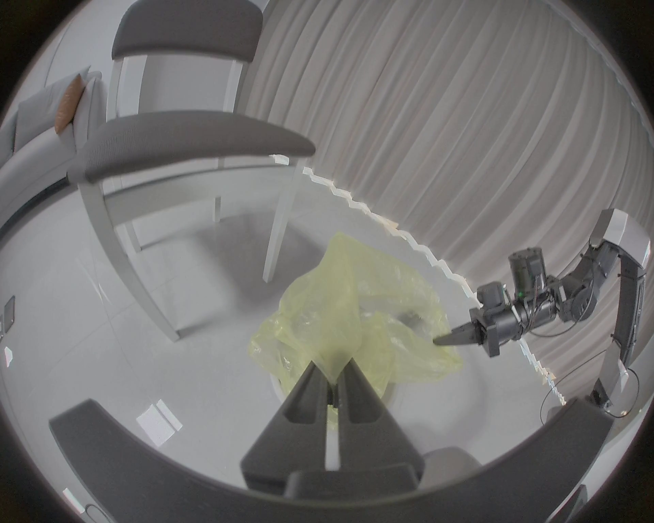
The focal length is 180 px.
**So how far away from us is the point at 371,101 in this picture (mm)?**
939 millimeters

**what is distance between the point at 371,101 and the point at 196,226
(in mm)**
1314 millimeters

**What's the distance to the point at 411,262 from the camera position (mm)?**
1082 millimeters

